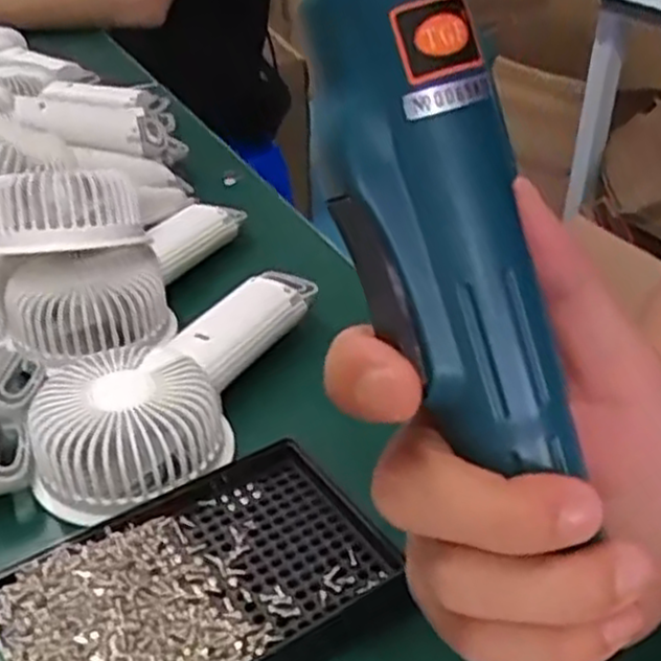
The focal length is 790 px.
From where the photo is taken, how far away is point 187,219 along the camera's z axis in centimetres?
52.9

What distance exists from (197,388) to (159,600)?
0.10 meters

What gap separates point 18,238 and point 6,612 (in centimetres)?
19.6

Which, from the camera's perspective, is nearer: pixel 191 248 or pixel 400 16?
pixel 400 16

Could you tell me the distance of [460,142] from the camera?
17.1 centimetres

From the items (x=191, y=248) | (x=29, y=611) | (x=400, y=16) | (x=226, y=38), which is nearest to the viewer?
(x=400, y=16)

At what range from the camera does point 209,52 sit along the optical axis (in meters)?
1.10

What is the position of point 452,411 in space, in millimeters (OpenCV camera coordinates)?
(29, 19, 187)

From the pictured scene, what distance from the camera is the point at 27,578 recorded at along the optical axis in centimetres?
29.2

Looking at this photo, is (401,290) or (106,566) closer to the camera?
(401,290)

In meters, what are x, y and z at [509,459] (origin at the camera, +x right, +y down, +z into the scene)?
(0.043, 0.031, 0.185)

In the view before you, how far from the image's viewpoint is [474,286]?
0.582ft

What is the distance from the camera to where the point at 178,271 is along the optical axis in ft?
1.62

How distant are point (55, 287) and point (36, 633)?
0.21 m

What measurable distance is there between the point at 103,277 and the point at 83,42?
1.661ft

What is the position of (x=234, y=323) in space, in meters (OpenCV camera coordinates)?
(-0.049, -0.003, 0.413)

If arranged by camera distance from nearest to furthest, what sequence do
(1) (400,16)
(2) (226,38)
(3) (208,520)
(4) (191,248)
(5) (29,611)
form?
(1) (400,16), (5) (29,611), (3) (208,520), (4) (191,248), (2) (226,38)

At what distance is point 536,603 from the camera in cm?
17.9

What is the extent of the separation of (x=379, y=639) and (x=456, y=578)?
122 mm

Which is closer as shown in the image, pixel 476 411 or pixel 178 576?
pixel 476 411

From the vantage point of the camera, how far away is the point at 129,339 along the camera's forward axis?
0.43 metres

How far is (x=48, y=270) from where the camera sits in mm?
426

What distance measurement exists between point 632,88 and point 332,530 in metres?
1.24
